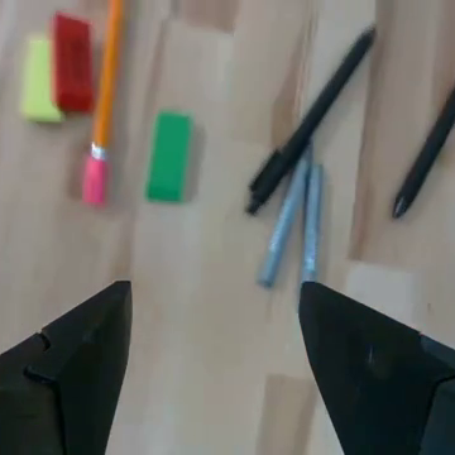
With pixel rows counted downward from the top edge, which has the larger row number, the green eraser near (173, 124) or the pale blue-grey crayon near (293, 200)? The pale blue-grey crayon
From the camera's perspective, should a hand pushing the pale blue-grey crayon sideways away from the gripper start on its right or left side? Left
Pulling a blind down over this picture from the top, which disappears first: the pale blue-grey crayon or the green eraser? The green eraser
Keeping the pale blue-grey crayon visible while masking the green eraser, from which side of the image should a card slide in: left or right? Left
